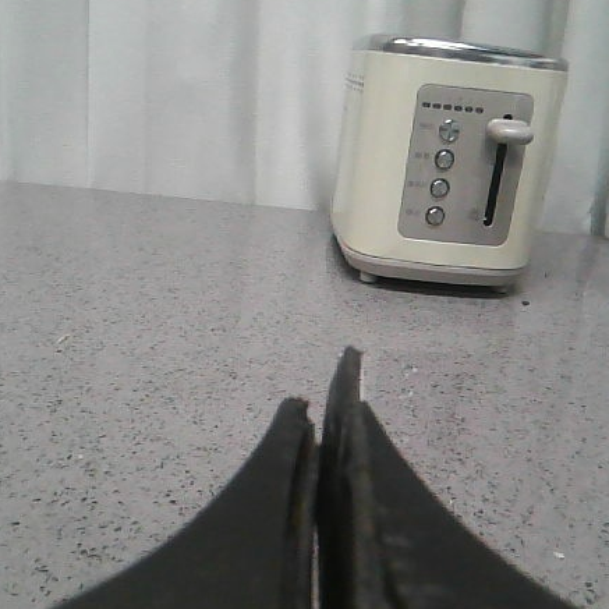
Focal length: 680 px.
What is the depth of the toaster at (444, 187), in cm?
47.8
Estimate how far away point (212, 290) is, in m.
0.49
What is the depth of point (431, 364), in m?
0.40
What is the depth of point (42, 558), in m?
0.23
